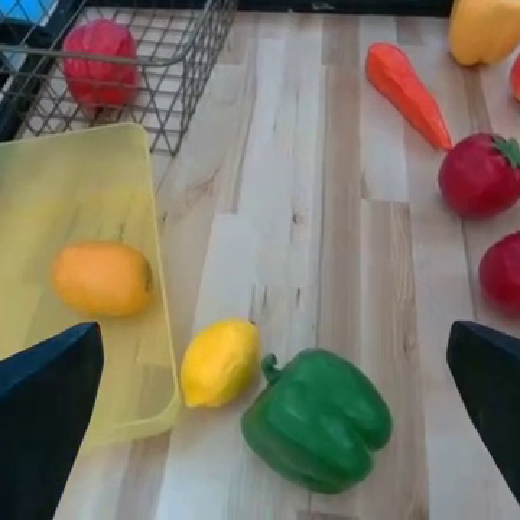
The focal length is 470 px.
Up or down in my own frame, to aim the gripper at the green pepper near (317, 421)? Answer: down
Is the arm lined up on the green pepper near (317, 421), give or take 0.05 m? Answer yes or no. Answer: no
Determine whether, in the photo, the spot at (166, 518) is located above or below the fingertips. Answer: below
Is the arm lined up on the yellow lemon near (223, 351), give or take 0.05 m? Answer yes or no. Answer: no
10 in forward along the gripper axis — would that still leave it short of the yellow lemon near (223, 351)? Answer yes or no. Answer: no
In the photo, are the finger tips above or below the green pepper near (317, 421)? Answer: above
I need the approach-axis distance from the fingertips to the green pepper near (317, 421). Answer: about 0.121 m
